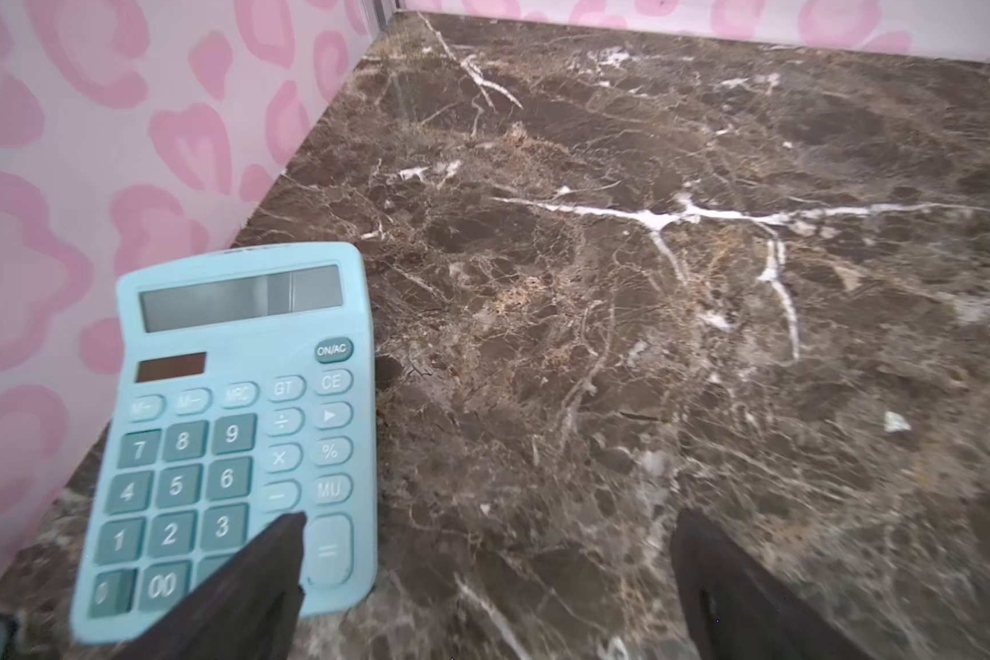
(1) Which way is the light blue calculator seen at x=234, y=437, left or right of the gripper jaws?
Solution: left
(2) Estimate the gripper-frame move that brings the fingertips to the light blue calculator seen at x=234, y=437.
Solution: left by 0.106 m, down by 0.027 m, forward by 0.060 m
